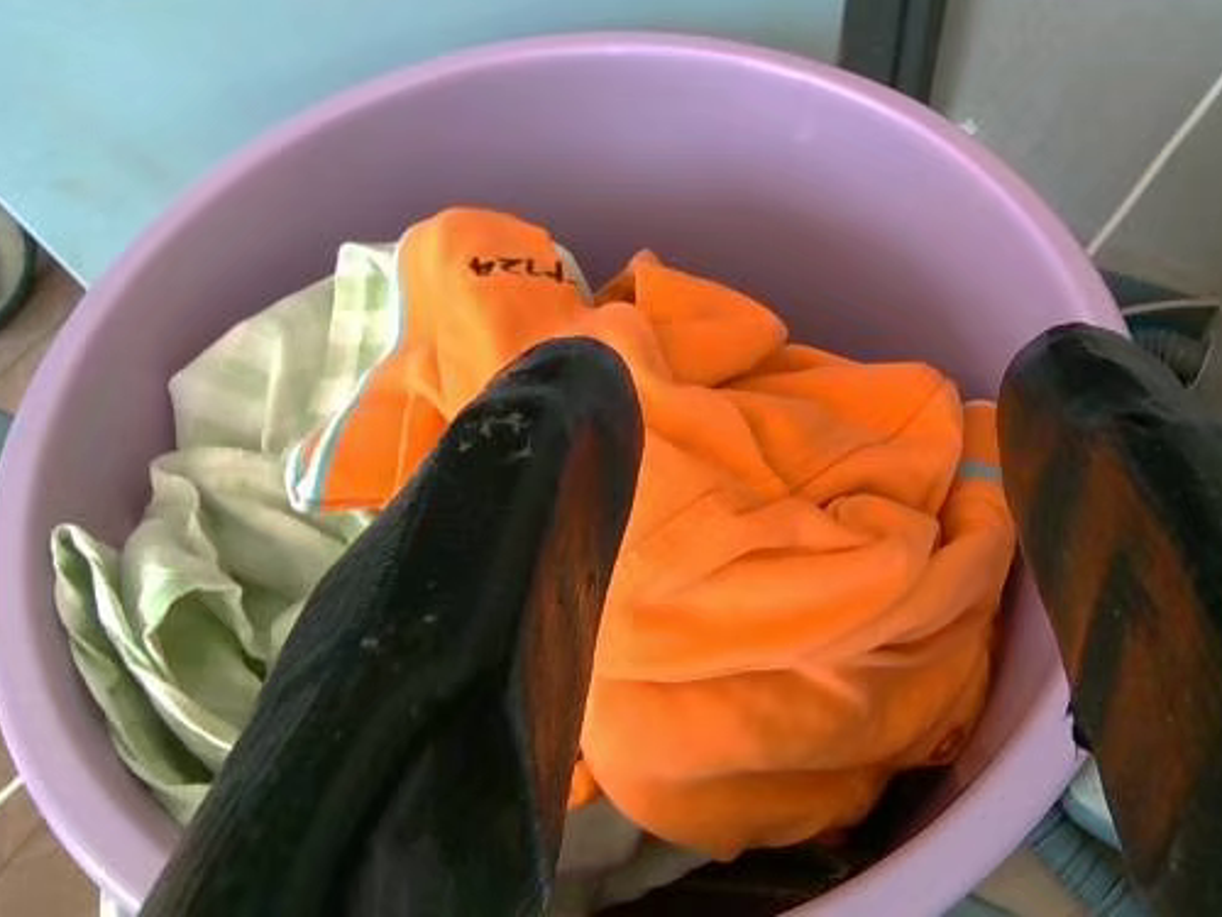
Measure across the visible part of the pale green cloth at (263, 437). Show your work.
Real size ~ 15.8 cm
Edge pixels: (101, 710), (377, 248)
Apparent size = sqrt((377 - 101)**2 + (710 - 248)**2) = 538 px
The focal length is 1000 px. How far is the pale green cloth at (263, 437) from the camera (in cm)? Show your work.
Distance from the camera = focal length * real size / apparent size = 1000 * 15.8 / 538 = 29.4 cm
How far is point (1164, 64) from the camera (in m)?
0.834
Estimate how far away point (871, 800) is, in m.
0.292
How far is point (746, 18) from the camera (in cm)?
45.0
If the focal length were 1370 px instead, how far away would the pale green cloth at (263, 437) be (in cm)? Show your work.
Distance from the camera = focal length * real size / apparent size = 1370 * 15.8 / 538 = 40.2 cm
